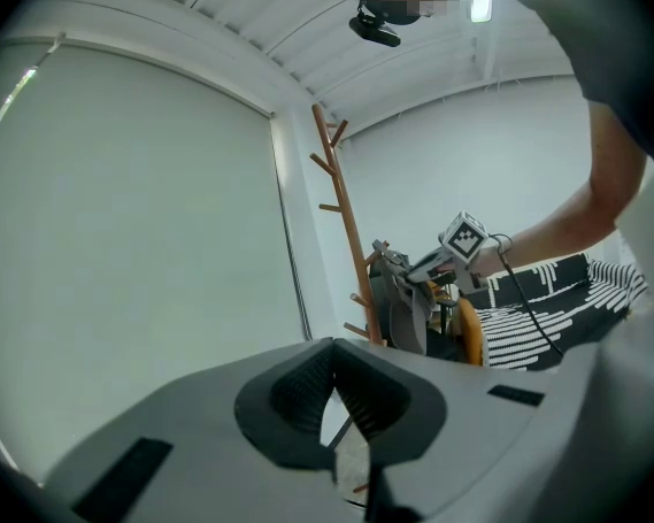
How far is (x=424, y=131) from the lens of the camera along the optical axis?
1.71 meters

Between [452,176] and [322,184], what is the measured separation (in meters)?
1.59

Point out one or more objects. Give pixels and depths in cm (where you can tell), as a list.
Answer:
- wooden coat stand (349, 222): 48.3 cm
- grey garment (407, 316)

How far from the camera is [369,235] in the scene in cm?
223.2

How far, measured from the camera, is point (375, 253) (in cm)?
45.8

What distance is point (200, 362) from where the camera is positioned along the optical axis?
63.9cm

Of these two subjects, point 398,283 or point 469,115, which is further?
point 469,115

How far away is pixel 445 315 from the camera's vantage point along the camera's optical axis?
1277 mm

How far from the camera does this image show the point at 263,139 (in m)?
1.28

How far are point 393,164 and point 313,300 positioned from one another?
6.434 ft

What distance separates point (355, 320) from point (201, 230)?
121.8cm

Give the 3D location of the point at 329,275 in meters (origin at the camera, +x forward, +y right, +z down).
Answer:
(1.193, 0.015, 0.096)

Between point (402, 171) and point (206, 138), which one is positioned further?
point (402, 171)

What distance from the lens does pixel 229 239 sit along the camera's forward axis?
2.990 feet

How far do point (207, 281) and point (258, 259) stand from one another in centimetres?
34.6

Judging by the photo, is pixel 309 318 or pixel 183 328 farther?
pixel 309 318

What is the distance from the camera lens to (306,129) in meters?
1.39

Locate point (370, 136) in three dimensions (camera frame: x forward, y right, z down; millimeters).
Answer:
(2080, 618, -1787)
